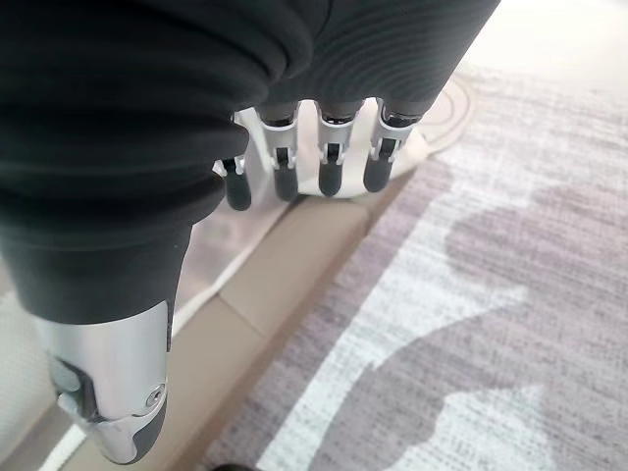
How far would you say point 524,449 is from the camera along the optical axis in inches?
17.73

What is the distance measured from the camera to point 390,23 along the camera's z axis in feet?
0.222

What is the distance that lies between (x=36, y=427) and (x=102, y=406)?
0.963 feet

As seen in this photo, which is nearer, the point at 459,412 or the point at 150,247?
the point at 150,247

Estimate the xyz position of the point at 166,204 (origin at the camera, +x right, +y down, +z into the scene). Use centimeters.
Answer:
(-2.5, -0.8, 5.7)

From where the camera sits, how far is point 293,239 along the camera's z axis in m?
0.439

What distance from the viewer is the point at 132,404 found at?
0.077 m

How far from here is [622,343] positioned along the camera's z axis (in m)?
0.517

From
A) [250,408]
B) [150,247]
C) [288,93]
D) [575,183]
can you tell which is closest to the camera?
[150,247]

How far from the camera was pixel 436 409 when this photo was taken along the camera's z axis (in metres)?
0.492

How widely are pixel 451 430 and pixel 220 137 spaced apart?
0.571 metres

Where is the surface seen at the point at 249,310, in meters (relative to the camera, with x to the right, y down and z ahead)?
(-0.062, 0.076, 0.388)

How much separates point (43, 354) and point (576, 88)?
4.338 feet

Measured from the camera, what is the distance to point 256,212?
39.7 cm

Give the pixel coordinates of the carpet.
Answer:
(549, 324)

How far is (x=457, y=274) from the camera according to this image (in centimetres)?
61.0

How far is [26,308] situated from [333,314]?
54.5cm

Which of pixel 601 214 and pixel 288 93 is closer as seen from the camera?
pixel 288 93
